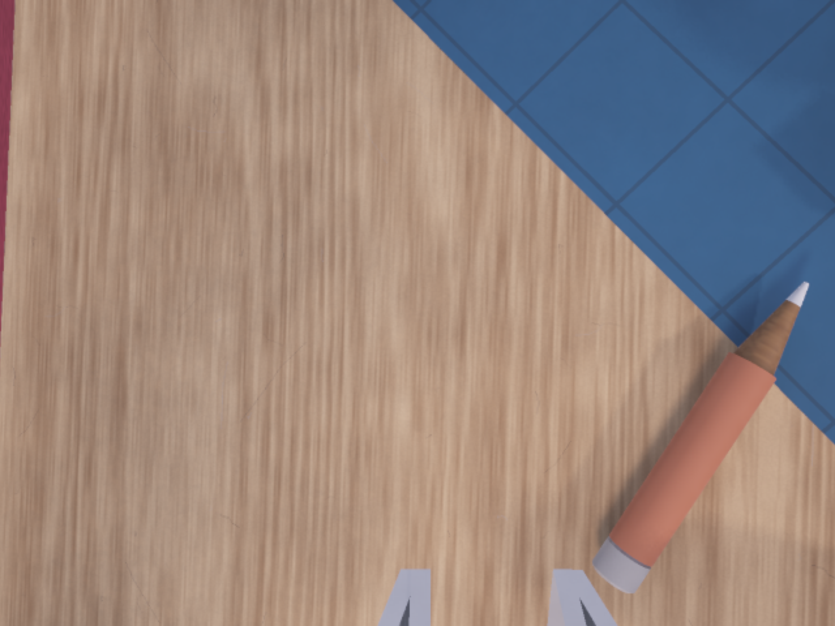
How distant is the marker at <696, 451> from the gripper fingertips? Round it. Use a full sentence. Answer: The separation between the fingertips and the marker at <696, 451> measures 13cm.
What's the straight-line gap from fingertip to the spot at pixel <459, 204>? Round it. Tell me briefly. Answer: Distance from the fingertips to the spot at pixel <459, 204>: 16cm.
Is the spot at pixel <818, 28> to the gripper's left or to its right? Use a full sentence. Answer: Aligning the TCP with the spot at pixel <818, 28> requires a shift to the right.
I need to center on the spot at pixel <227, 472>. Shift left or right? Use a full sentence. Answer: Relative to my fingers, the spot at pixel <227, 472> is on my left.
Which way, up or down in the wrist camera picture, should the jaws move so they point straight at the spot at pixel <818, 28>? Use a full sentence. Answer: For the jaws to point directly at the spot at pixel <818, 28>, the camera frame direction is up.
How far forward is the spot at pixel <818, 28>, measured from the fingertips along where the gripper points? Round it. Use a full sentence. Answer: In the pointing direction, the distance still to close between the jaws and the spot at pixel <818, 28> is 17cm.
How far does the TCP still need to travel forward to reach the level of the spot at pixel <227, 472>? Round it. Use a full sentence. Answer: The remaining forward travel before the fingers are even with the spot at pixel <227, 472> is 13cm.
